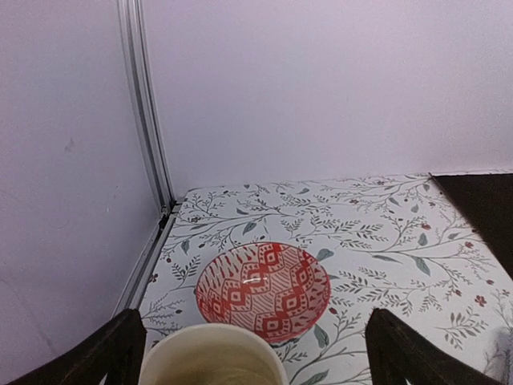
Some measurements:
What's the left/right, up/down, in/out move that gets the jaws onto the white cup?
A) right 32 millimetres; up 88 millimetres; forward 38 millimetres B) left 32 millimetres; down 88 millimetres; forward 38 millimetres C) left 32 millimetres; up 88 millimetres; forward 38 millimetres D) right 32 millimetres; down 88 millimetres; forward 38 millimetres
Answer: B)
